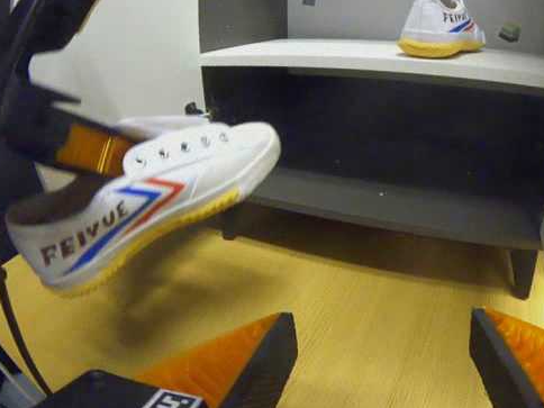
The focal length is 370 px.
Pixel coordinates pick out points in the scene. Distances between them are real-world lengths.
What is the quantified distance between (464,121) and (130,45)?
551 mm

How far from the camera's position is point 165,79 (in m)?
0.412

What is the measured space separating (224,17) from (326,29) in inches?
8.60

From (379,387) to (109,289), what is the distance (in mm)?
413

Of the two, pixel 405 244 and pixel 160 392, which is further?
pixel 405 244

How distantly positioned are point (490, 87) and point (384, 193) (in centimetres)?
30.7

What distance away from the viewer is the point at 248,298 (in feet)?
1.568

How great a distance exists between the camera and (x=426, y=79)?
1.799 ft

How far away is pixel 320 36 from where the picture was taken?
1.964 ft

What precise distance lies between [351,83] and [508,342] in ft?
2.032

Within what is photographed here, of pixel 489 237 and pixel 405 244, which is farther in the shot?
pixel 405 244

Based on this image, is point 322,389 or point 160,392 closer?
point 160,392

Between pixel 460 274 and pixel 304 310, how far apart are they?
0.735ft

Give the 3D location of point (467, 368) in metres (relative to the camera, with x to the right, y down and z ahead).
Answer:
(0.195, 0.218, 0.316)

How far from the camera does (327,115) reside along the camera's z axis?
688 mm

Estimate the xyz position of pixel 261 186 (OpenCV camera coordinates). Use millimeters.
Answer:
(-15, -28, 502)

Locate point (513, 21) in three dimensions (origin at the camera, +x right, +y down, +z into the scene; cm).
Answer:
(36.6, -33.0, 40.1)

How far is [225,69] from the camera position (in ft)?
1.647

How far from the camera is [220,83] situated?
0.502 meters

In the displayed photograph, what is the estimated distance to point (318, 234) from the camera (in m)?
0.581

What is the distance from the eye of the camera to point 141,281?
0.524 meters

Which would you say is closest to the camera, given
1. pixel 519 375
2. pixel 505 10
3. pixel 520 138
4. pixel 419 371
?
pixel 519 375

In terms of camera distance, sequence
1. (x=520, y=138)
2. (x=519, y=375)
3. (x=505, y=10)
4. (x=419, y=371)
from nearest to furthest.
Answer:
(x=519, y=375) → (x=419, y=371) → (x=505, y=10) → (x=520, y=138)
